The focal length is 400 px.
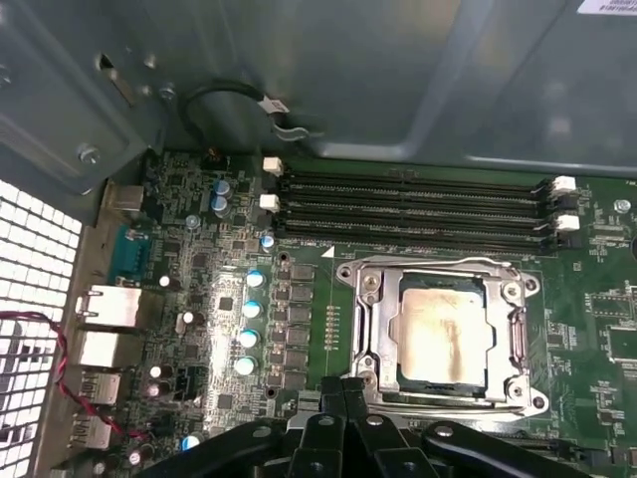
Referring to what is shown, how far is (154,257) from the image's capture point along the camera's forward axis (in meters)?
0.203

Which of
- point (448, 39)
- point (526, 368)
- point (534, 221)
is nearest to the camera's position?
point (448, 39)

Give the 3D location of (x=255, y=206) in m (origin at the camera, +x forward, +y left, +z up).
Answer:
(0.210, 0.032, 0.019)

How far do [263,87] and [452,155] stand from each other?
0.105m

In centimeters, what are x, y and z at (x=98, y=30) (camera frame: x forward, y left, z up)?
(12.3, 6.9, 6.7)

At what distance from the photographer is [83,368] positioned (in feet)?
0.558

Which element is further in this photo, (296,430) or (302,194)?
(302,194)

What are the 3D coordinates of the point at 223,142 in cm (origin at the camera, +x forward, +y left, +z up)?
(21.0, 4.9, 5.3)

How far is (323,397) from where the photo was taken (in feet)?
0.449

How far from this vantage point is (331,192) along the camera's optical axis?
21.0cm

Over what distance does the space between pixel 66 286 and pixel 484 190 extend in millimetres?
204

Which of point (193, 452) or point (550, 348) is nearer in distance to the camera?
point (193, 452)

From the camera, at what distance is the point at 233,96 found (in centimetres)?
17.1

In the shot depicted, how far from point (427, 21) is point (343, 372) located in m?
0.149

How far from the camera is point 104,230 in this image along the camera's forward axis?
0.182 m

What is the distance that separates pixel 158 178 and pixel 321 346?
4.90 inches

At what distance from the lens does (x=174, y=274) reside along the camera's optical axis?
0.201 m

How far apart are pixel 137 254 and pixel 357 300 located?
0.368ft

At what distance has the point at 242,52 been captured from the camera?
0.486ft

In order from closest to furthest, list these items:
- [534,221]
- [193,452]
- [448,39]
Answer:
[193,452], [448,39], [534,221]

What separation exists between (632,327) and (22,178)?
0.893 feet

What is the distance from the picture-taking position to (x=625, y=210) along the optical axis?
0.680 ft

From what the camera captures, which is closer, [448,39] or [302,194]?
[448,39]
